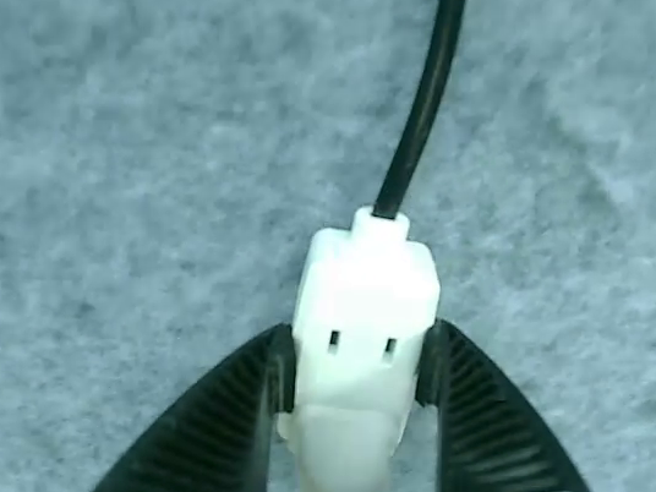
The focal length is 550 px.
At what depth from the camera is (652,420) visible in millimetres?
184

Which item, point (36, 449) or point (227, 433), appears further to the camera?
point (36, 449)

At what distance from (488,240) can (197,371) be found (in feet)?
0.335

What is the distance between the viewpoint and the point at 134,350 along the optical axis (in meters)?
0.181

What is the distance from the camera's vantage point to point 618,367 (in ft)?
0.577

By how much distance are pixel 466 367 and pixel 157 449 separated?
59mm

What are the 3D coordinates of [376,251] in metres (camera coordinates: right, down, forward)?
(0.011, 0.001, 0.119)

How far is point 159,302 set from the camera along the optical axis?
17.5cm

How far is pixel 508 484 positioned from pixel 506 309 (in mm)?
92

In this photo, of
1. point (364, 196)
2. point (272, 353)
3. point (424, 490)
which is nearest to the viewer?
point (272, 353)

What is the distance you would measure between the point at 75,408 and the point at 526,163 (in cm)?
16.3

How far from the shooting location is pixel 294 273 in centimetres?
17.1

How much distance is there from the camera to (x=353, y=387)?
0.412 feet

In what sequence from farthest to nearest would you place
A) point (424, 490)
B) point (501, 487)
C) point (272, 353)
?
point (424, 490) > point (272, 353) > point (501, 487)

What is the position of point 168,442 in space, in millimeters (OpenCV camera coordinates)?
(-26, 32, 93)

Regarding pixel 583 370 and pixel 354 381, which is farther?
pixel 583 370

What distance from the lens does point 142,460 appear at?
0.089 metres

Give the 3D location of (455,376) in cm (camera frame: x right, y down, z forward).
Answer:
(2.5, 2.6, 10.9)

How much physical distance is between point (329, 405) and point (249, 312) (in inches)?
2.26

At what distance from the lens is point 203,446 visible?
3.66 inches

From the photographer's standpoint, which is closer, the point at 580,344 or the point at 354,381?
the point at 354,381

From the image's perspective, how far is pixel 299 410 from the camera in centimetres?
12.7
